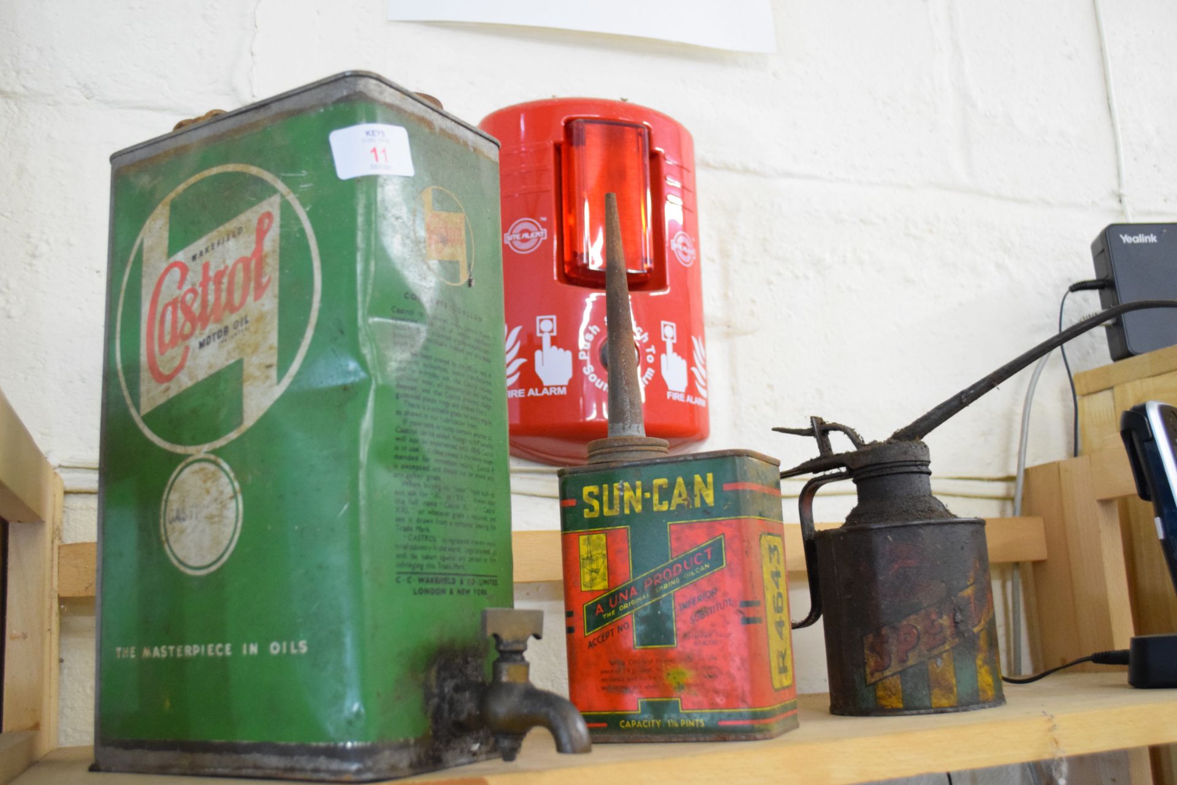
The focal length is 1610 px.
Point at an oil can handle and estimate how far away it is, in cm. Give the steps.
Position in the image: (812, 543)
Edge pixels: (807, 626), (816, 477)
Size in pixels = √((816 - 807)² + (626 - 477)²) = 149 px
True size ≈ 8.4 cm
Distance = focal length · true size / size in pixels = 1610 · 8.4 / 149 = 90.8 cm
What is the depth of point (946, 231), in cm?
122.1
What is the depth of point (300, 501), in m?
0.697
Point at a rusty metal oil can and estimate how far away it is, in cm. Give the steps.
Position in the image: (677, 598)
Edge pixels: (662, 457), (693, 739)
Size in pixels = √((693 - 662)² + (739 - 457)²) = 284 px
True size ≈ 13.7 cm
Distance = focal length · true size / size in pixels = 1610 · 13.7 / 284 = 77.7 cm
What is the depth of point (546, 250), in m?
1.010
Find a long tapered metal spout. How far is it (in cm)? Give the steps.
Position in the image: (621, 360)
Edge pixels: (610, 193), (629, 459)
Size in pixels = √((629 - 610)² + (459 - 193)²) = 267 px
True size ≈ 13.8 cm
Distance = focal length · true size / size in pixels = 1610 · 13.8 / 267 = 83.2 cm
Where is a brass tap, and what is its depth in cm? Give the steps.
Position in the image: (519, 691)
Edge pixels: (493, 607), (559, 751)
Size in pixels = √((559 - 493)² + (751 - 607)²) = 158 px
True size ≈ 6.9 cm
Distance = focal length · true size / size in pixels = 1610 · 6.9 / 158 = 70.3 cm
